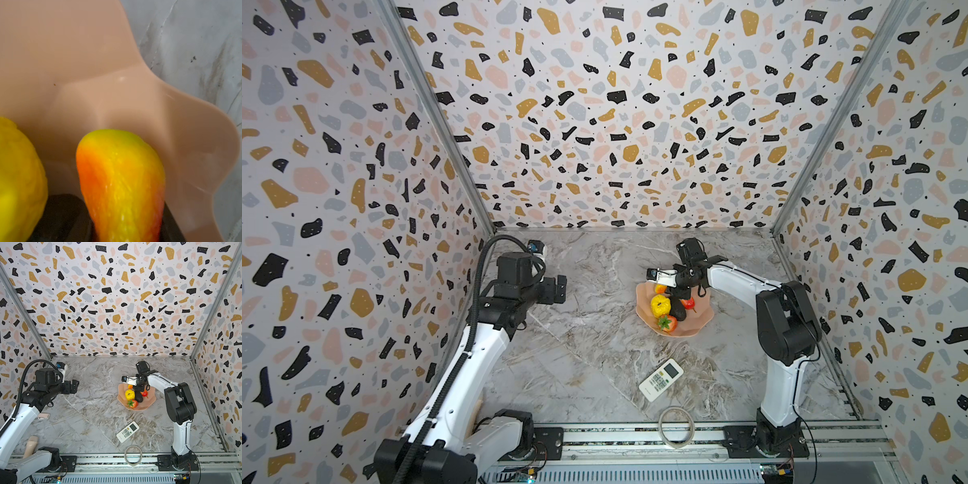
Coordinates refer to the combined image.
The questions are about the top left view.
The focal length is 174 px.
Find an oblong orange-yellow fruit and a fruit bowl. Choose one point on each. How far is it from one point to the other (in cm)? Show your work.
Oblong orange-yellow fruit: pixel (120, 180), depth: about 7.2 cm
Fruit bowl: pixel (41, 32), depth: about 7.6 cm
Offset across the image: about 6.8 cm
Depth offset = 7.6 - 7.2 = 0.4 cm
Distance = sqrt(offset across the image^2 + depth offset^2) = sqrt(6.8^2 + 0.4^2) = 6.8 cm
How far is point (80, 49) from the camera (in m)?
0.083
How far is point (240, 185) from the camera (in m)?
0.186
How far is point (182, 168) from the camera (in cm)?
10.9
